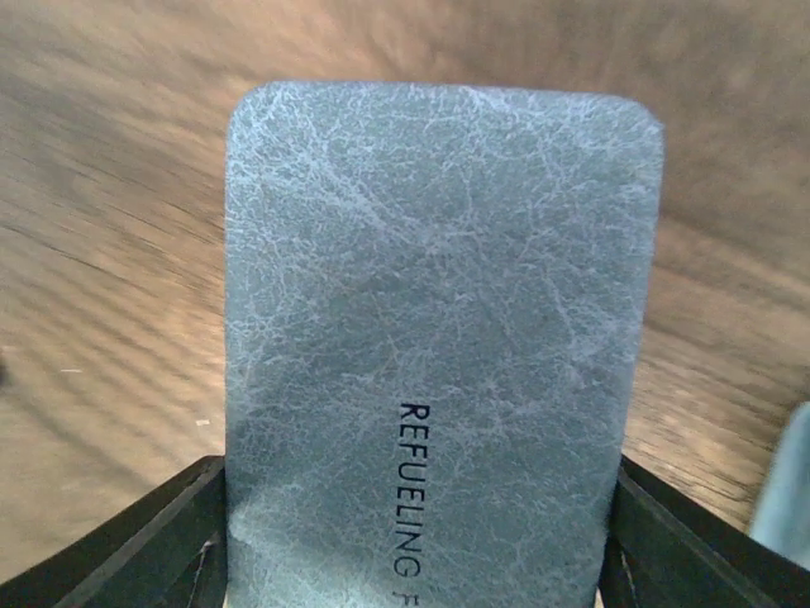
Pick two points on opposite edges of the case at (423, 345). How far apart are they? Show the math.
True span ~ 6.4 cm
Edges: (225, 344), (638, 348)
Span in pixels = sqrt((638 - 225)**2 + (348 - 344)**2) = 413 px
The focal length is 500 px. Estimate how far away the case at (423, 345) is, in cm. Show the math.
Depth = focal length * true span / span in pixels = 500 * 6.4 / 413 = 7.7 cm
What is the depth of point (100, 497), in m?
0.181
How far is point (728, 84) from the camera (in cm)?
12.6
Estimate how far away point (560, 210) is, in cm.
6.9
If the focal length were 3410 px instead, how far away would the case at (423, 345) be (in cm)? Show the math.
Depth = focal length * true span / span in pixels = 3410 * 6.4 / 413 = 52.8 cm
